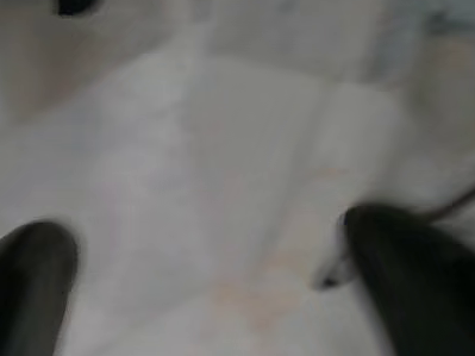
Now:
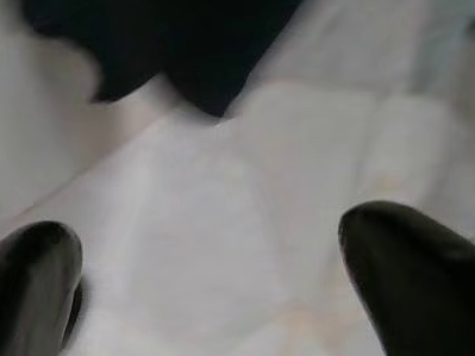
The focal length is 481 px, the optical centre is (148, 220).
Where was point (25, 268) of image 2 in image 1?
on the gripper
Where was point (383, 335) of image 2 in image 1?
on the gripper
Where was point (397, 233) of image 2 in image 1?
on the gripper
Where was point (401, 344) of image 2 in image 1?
on the gripper
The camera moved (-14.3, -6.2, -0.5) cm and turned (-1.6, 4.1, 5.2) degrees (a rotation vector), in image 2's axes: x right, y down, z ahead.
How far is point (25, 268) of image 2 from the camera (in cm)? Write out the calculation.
Same point in image 1: it moves with the camera, so can't triangulate
Depth ≈ 7.4 cm
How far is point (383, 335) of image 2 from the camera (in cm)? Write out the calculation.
Same point in image 1: it moves with the camera, so can't triangulate
Depth ≈ 8.8 cm
